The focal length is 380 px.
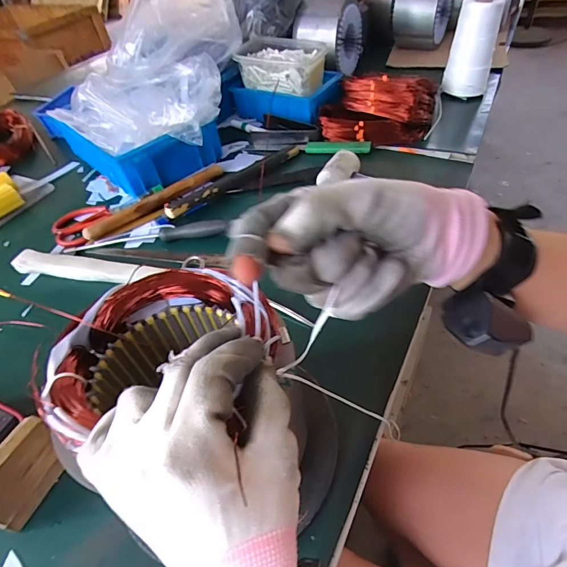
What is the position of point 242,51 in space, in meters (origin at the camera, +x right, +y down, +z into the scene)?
(-0.077, -0.451, 0.787)

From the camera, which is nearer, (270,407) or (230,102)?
(270,407)

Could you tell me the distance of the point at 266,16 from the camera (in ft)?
2.598

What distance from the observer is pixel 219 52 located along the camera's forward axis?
2.463 feet

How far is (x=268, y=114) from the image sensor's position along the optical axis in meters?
0.762

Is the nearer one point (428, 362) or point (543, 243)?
point (543, 243)

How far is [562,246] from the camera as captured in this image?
28.4 cm

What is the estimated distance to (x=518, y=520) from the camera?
0.404m

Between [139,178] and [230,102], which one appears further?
[230,102]

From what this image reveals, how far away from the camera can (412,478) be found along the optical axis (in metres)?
0.517

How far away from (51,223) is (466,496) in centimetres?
74.2

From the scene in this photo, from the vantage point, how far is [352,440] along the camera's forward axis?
0.342m

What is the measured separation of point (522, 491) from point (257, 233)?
1.527ft

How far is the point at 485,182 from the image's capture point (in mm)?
1645

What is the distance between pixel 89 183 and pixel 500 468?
31.19 inches

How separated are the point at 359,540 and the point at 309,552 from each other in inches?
24.20

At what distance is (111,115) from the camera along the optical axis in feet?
2.014

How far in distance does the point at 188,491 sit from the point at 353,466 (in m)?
0.218

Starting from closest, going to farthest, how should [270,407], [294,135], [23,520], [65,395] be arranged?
[270,407] → [65,395] → [23,520] → [294,135]

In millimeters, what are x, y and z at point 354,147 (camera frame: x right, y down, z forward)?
(125, -237, 680)

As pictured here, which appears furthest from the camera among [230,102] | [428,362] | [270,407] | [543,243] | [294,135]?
[428,362]

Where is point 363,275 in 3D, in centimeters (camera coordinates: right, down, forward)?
(4.2, -0.4, 19.9)

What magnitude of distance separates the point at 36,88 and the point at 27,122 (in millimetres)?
1285
